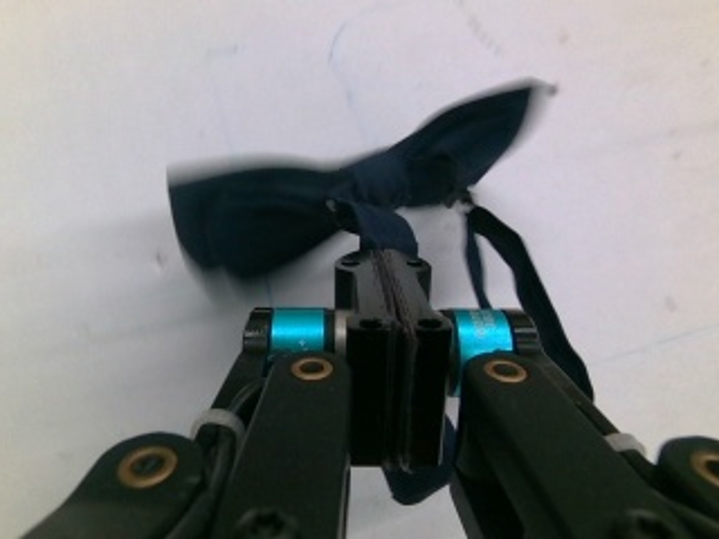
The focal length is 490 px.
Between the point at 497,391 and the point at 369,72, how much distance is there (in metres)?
0.175

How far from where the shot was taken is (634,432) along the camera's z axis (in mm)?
171

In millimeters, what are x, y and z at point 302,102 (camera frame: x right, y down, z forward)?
(-24, -69, 200)

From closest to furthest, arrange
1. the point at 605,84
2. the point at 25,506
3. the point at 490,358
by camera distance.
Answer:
the point at 490,358 → the point at 25,506 → the point at 605,84

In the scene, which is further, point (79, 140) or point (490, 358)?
point (79, 140)

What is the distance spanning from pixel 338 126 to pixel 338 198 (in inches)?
2.45

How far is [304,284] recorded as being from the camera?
0.562 ft

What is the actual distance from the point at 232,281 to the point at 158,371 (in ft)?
0.124

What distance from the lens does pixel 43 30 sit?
19.3cm

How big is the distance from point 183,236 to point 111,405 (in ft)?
0.189

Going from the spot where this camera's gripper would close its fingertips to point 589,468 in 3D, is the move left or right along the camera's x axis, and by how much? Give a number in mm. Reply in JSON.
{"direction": "right", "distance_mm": 23}

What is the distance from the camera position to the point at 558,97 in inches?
8.77

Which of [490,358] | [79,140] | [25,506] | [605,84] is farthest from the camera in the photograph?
[605,84]

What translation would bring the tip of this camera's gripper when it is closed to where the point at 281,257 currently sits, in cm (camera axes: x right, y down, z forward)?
(-2.9, -1.2, 4.8)

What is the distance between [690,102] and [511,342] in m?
0.213

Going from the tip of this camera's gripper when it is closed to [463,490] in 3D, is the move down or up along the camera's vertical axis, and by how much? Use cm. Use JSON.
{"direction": "down", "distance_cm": 2.7}

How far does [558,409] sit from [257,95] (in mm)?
174

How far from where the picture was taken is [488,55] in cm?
22.6

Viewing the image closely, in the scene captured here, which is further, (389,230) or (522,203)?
(522,203)

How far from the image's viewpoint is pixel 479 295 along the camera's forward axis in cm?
18.0

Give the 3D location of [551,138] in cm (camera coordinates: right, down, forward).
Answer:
(8.2, -5.6, 21.3)

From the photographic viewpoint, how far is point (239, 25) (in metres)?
0.210

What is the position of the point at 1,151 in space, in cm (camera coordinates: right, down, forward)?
(-13.2, -4.4, 17.1)

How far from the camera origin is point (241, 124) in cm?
19.1

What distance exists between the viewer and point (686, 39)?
0.821 feet

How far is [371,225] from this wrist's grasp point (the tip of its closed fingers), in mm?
29

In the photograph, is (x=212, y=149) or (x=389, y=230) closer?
(x=389, y=230)
